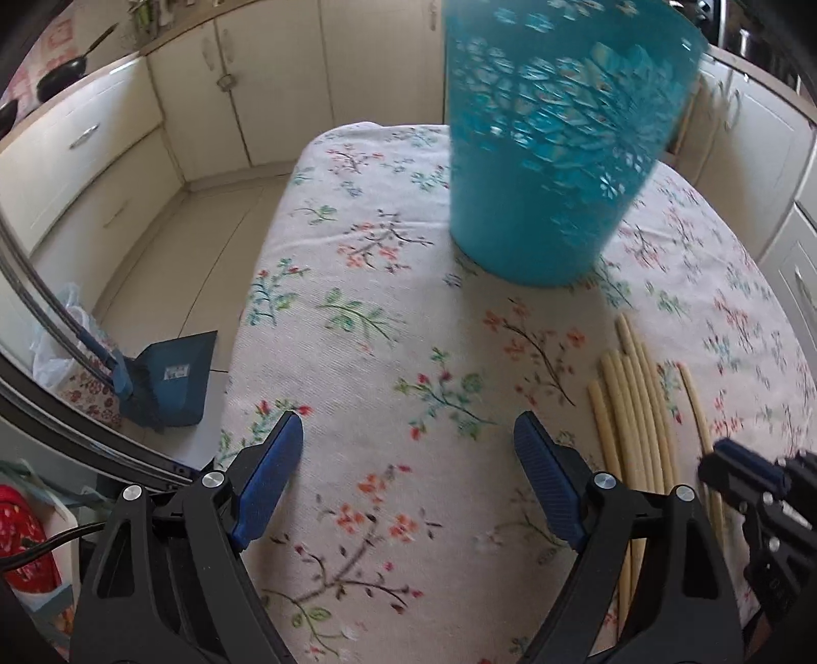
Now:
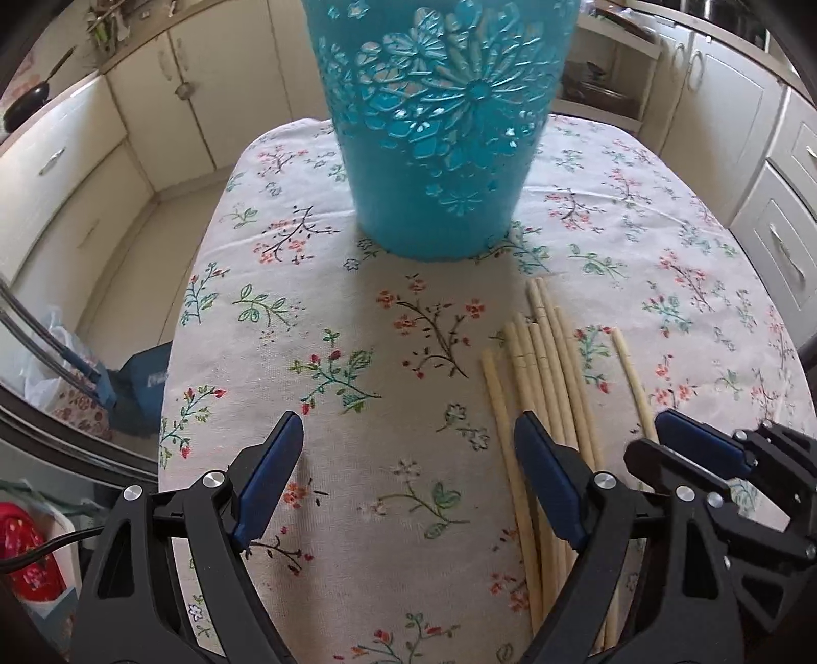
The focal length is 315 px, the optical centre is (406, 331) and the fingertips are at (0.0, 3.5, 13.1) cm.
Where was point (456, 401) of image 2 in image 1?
[566, 428]
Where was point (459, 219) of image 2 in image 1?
[570, 250]
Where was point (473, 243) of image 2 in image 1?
[570, 273]
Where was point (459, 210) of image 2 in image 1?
[574, 241]
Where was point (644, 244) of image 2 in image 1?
[701, 286]
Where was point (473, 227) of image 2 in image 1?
[577, 258]
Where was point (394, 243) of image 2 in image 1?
[498, 264]
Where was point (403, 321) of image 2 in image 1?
[512, 345]
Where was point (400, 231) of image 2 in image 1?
[508, 253]
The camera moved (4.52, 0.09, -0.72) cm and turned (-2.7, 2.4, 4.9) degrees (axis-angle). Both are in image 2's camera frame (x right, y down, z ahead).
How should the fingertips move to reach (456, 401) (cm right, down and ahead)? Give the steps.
Match in image 1: (566, 428)
Lens distortion: too large to triangulate
Depth by eye ≈ 12.9 cm
Right of the camera = (x − centre x) × depth / focal length = (456 − 406) × 12.9 / 315 = 2.0 cm
Down from the camera = (y − centre y) × depth / focal length = (401 − 331) × 12.9 / 315 = 2.9 cm
Offset = (right, down, depth) − fingertips = (2.0, 2.9, 12.9) − (0.0, 3.5, 13.1) = (2.0, -0.6, -0.2) cm
Between the fingers? maybe
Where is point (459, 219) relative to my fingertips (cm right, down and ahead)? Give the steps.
Match in image 1: (570, 250)
Lens distortion: too large to triangulate
Depth by eye ≈ 14.3 cm
Right of the camera ≈ 2.6 cm
Down from the camera ≈ -5.4 cm
Offset = (right, down, depth) − fingertips = (2.6, -5.4, 14.3) − (0.0, 3.5, 13.1) = (2.6, -8.9, 1.2) cm
Between the fingers? no
